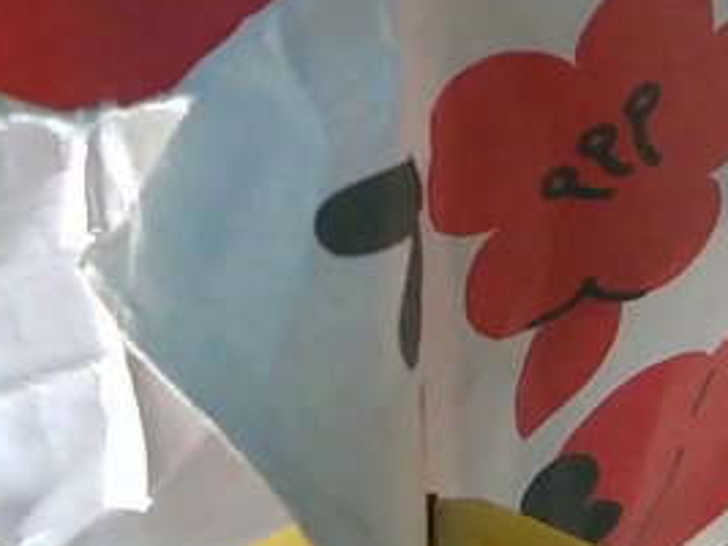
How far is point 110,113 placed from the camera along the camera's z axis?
0.06m

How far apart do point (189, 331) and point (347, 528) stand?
0.057 feet

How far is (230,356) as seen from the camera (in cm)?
6.6

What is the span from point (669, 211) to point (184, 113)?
6.2cm

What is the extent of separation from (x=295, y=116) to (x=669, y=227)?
5.7 cm

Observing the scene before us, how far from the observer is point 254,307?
0.07 metres

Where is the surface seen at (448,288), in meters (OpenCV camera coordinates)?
(0.007, 0.001, 0.093)

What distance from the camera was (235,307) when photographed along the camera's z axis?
66mm

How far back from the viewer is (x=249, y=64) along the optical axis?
0.07 m

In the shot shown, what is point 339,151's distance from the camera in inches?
2.67

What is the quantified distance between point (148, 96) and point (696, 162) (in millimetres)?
65

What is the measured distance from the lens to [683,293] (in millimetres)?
118

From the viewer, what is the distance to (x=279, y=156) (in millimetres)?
66

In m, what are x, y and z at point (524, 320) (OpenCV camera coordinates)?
(0.015, 0.004, 0.103)

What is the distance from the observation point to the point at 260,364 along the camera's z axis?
2.65 inches

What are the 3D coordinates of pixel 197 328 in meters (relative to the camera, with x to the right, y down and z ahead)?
(-0.010, 0.003, 0.065)
